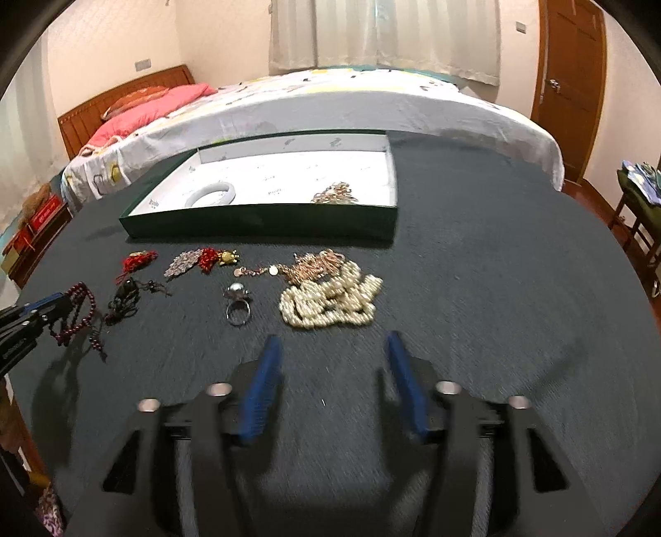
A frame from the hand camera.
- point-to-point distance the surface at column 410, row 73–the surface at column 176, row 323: 1756mm
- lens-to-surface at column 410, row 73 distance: 1162mm
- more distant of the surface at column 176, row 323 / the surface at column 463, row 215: the surface at column 463, row 215
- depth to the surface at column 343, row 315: 158mm
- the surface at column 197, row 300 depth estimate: 181mm
